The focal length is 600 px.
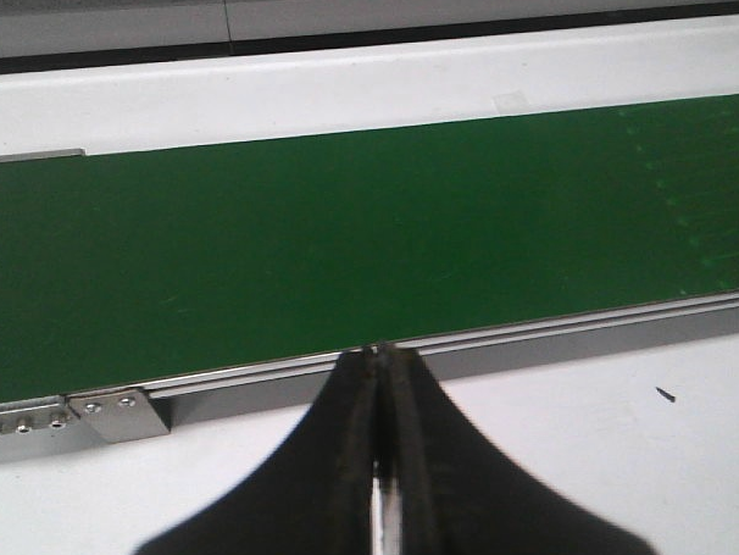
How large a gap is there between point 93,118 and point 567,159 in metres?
0.35

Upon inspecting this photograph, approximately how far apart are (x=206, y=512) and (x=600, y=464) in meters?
0.34

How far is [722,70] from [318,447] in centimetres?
60.4

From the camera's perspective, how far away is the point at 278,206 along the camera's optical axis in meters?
0.35

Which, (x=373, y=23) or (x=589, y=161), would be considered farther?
(x=373, y=23)

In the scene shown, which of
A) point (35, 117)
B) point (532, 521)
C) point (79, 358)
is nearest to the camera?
point (532, 521)

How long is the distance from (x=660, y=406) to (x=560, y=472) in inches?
3.16

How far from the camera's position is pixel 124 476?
0.33 meters

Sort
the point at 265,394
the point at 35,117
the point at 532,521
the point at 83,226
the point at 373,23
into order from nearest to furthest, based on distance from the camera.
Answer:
1. the point at 532,521
2. the point at 83,226
3. the point at 265,394
4. the point at 35,117
5. the point at 373,23

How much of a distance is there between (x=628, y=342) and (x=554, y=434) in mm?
86

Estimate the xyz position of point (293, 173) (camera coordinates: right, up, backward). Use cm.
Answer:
(-4.6, 6.3, -36.1)

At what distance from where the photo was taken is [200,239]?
13.12 inches

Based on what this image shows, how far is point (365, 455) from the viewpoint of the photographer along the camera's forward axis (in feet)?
0.27

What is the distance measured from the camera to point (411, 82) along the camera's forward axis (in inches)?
19.99

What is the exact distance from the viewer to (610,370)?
1.262ft

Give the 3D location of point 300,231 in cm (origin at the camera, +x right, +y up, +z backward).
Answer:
(-3.9, 2.6, -34.0)

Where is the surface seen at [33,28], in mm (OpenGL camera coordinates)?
(-259, 192, -459)

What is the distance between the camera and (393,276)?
0.33 m

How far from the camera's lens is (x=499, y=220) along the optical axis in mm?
353

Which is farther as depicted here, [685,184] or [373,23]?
[373,23]

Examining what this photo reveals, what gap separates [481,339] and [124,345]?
0.18 m

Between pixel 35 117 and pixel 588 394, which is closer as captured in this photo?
pixel 588 394

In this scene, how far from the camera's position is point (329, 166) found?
0.37 m
